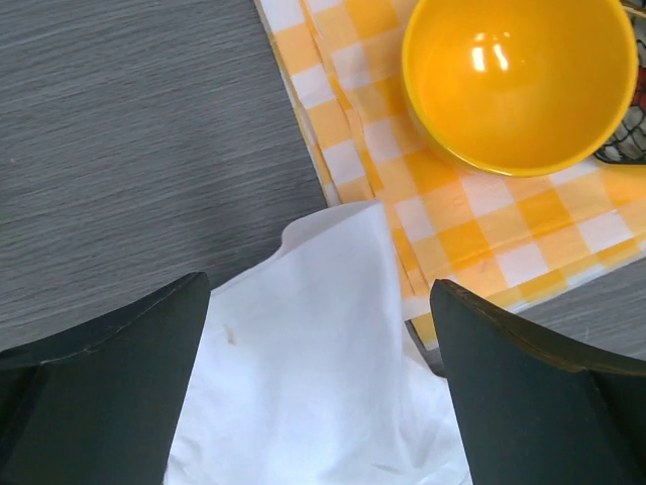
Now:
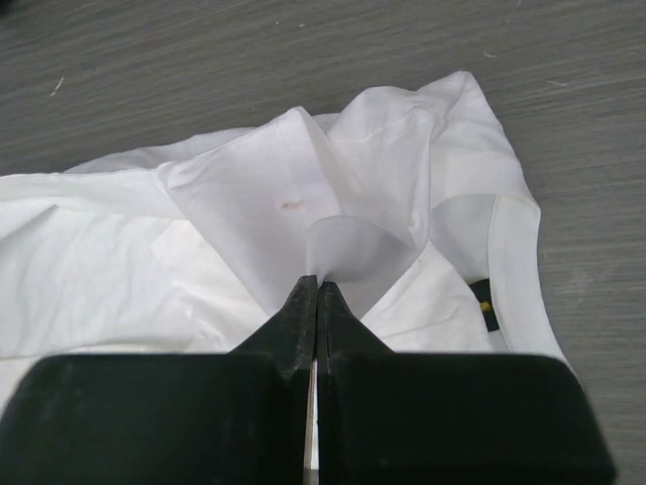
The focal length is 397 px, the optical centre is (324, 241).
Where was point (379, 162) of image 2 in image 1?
out of view
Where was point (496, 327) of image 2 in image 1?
out of view
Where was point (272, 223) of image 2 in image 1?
out of view
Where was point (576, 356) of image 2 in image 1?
out of view
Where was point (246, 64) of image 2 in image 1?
out of view
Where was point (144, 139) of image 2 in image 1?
out of view
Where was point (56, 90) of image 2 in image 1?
out of view
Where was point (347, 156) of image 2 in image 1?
out of view
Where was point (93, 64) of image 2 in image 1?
out of view
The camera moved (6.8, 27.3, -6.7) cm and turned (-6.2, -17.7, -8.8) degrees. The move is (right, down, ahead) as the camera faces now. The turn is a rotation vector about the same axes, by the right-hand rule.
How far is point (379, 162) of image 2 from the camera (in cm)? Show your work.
Match in image 1: out of view, so can't triangulate
Depth by eye ≈ 26.9 cm
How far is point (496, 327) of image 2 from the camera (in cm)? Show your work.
Match in image 1: out of view, so can't triangulate
Depth by eye ≈ 27.0 cm
